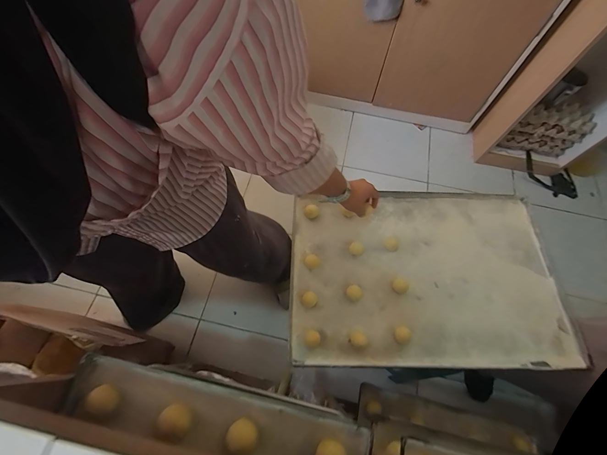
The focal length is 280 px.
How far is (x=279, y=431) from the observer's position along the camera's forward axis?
0.372 metres

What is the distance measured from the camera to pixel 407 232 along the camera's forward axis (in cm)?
69.4

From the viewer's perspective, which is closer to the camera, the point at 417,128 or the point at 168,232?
the point at 168,232

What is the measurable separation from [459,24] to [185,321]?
1.552m

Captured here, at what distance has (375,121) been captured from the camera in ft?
4.791

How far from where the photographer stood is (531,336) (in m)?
0.597

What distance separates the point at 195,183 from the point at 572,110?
5.160ft

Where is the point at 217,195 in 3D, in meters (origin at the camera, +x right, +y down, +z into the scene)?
(-0.154, -0.058, 0.508)

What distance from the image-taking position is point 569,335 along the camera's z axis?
0.596m

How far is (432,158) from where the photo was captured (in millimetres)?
1444

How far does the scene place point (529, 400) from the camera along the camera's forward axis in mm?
941

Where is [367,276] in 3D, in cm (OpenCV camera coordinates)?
(15.0, 11.3, 65.3)

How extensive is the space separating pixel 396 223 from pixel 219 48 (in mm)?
640

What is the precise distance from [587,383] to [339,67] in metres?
1.371

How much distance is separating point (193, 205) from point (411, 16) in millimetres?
1082

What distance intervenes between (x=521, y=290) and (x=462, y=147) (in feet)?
3.287

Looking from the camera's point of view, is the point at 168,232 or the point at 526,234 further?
the point at 526,234

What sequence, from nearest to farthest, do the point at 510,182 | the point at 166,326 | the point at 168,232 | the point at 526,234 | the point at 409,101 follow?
the point at 168,232
the point at 526,234
the point at 166,326
the point at 510,182
the point at 409,101

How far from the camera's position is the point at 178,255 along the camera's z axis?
1.070 m

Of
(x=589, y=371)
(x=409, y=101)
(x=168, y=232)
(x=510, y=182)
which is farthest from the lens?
(x=409, y=101)

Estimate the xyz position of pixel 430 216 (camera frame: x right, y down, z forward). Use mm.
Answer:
(322, -27, 715)

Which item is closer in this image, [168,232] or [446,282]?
[168,232]

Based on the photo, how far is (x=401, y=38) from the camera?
3.686 ft
